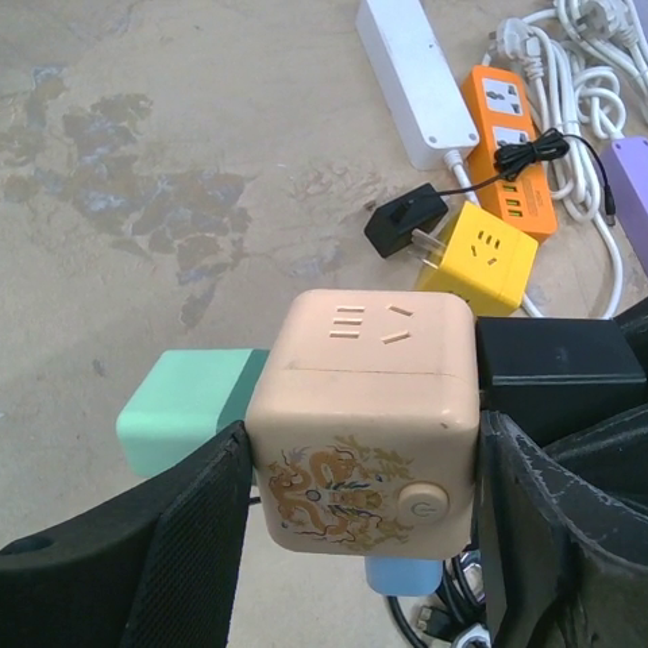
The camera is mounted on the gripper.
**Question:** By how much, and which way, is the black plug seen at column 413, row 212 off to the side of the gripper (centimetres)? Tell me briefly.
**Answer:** 1.5 cm right.

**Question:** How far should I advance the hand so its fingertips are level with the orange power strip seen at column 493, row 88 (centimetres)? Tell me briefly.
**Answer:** Something like 38.4 cm.

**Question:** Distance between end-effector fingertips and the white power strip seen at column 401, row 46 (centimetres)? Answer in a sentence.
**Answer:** It measures 39.4 cm.

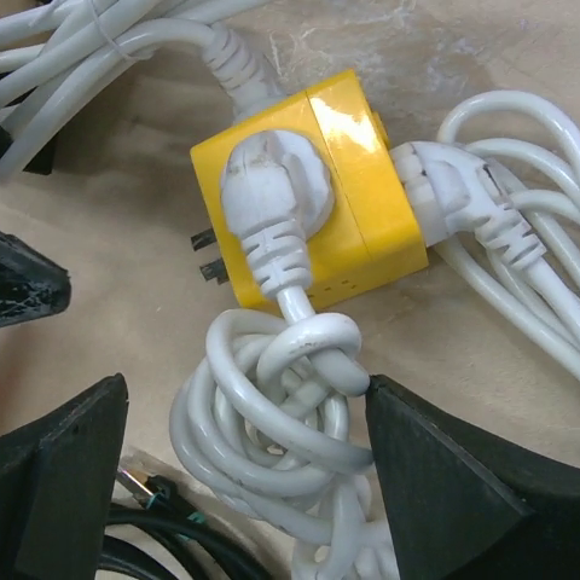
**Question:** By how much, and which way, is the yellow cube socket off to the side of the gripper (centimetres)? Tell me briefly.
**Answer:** 3.5 cm right.

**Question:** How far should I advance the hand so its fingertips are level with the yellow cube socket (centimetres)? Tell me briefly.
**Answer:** Something like 3.0 cm.

